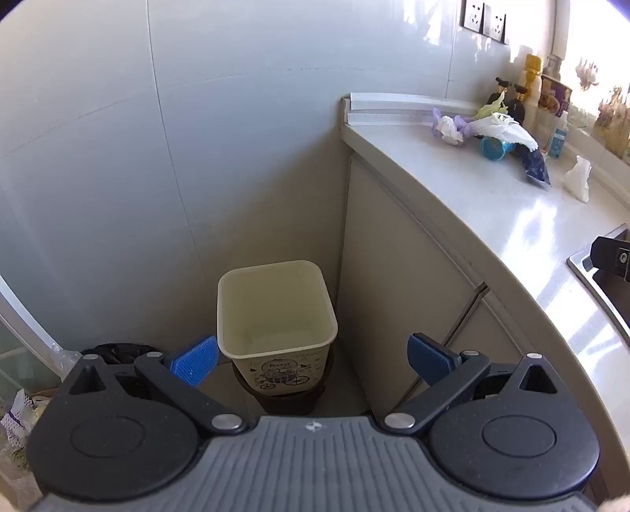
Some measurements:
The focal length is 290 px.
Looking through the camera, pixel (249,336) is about 69.1 centimetres away.
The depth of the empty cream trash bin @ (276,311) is 66.3 centimetres.
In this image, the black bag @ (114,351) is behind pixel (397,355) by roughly 11.0 centimetres.
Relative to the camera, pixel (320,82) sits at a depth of 41.0 centimetres.
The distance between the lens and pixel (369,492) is 3.8 centimetres.
